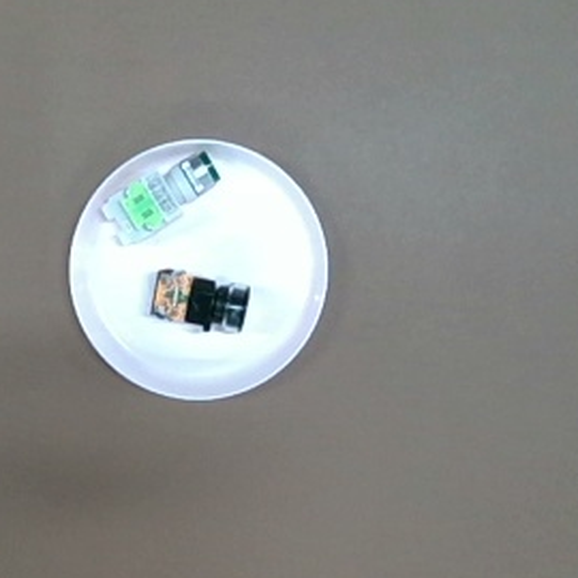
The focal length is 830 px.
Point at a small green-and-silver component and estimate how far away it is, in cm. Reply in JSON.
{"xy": [153, 200], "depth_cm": 57.4}
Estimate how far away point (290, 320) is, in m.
0.605
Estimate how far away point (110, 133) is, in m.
0.596
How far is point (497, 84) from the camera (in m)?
0.574
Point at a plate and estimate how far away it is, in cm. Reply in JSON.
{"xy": [253, 232], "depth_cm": 59.7}
